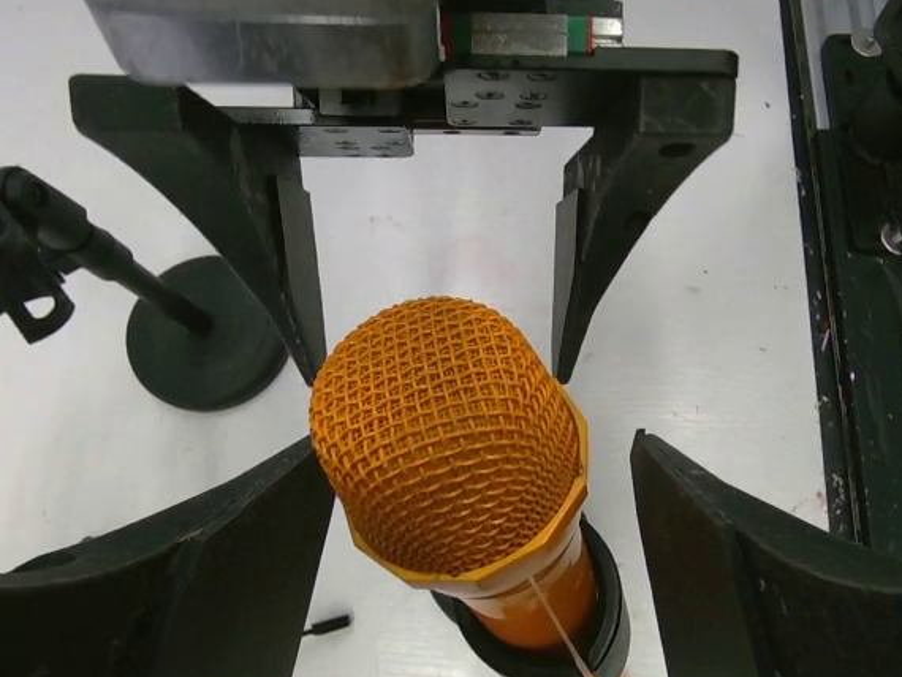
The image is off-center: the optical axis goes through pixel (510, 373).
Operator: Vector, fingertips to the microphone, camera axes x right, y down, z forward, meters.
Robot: (-0.003, -0.007, -0.049)
